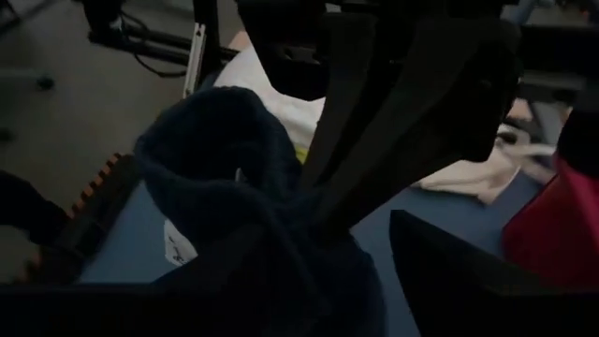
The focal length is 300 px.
Relative to the camera, the spot at pixel <308, 279> sits at a depth of 98 mm.
In this image, the depth of the spot at pixel <365, 176> is roughly 92 mm.
Of the spot at pixel <134, 235> and the spot at pixel <368, 171>, the one farther from the camera is the spot at pixel <134, 235>.
Seen from the camera, the spot at pixel <476, 176> lies at a depth of 560 mm.
